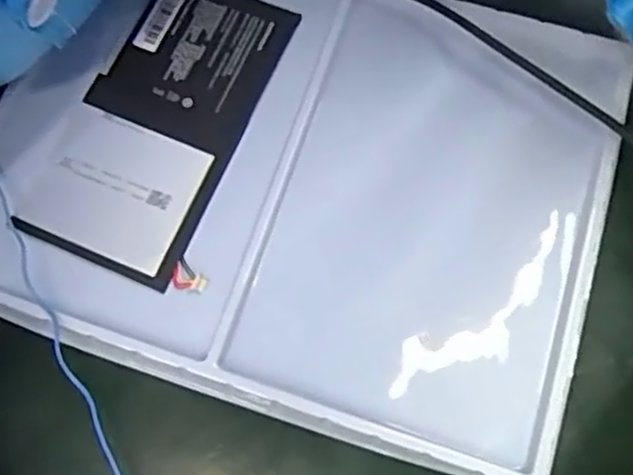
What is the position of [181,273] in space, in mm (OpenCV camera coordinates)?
(-69, 18, 353)

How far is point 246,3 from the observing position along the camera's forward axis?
1.298 ft

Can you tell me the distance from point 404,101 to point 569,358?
0.522 feet

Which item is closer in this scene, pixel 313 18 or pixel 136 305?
pixel 136 305

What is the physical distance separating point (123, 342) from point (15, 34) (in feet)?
0.488

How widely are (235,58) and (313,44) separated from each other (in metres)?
0.045

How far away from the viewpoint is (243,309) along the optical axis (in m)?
0.348

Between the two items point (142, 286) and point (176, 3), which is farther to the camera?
point (176, 3)

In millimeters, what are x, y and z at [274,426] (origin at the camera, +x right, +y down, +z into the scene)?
(-20, 89, 336)

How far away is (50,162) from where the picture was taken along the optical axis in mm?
369

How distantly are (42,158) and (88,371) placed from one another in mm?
116

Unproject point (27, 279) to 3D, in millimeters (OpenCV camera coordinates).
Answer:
(-143, 21, 342)

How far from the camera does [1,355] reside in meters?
0.371

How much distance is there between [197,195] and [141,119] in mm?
55

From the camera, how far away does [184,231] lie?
359mm

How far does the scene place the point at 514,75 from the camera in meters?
0.380

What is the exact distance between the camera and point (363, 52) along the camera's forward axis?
39.2 centimetres

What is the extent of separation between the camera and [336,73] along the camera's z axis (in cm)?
39.0

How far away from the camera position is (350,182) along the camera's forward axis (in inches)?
14.88

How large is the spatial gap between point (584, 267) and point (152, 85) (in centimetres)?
24.6

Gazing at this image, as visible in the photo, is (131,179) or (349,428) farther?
(131,179)
